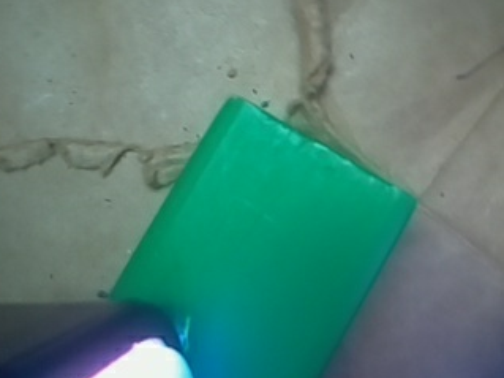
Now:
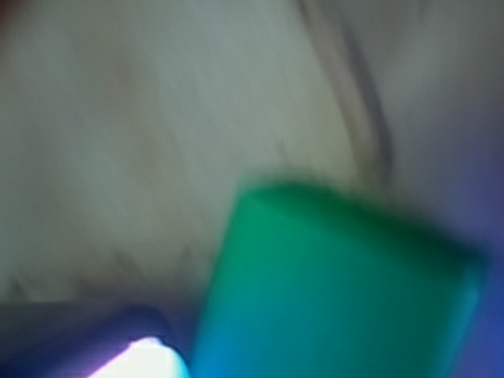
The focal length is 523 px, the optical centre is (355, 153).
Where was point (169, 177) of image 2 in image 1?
[118, 75]
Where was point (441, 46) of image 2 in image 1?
[392, 0]
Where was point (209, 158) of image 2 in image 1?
[161, 64]
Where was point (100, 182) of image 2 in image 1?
[46, 69]
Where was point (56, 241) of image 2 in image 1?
out of view
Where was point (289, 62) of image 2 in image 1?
out of view
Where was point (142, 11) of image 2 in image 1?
out of view
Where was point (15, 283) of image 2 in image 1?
out of view
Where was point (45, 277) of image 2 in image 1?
out of view
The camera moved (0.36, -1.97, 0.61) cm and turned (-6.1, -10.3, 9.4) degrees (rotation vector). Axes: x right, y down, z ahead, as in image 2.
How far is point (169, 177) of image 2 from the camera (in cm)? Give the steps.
In image 1: (118, 75)
Lens distortion: small
Without the rotation = (118, 75) rotated by (6.1, 10.3, -9.4) degrees = (207, 55)
Parallax in y = 55 − 177 = -122 px
Pixels from centre = 55 − 153 = -98 px
Depth = (focal length × move down − pixels from centre × move ahead) / parallax = (523 × (-1.97) − (-98) × 0.61) / (-122) = (-1030.31 − (-59.78)) / (-122) = -970.53 / (-122) = 8.0 cm
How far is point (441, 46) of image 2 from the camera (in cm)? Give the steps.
In image 1: (392, 0)
Lens distortion: small
Without the rotation = (392, 0) rotated by (6.1, 10.3, -9.4) degrees = (459, -80)
Parallax in y = -80 − 46 = -126 px
Pixels from centre = -80 − 153 = -233 px
Depth = (focal length × move down − pixels from centre × move ahead) / parallax = (523 × (-1.97) − (-233) × 0.61) / (-126) = (-1030.31 − (-142.13)) / (-126) = -888.18 / (-126) = 7.0 cm
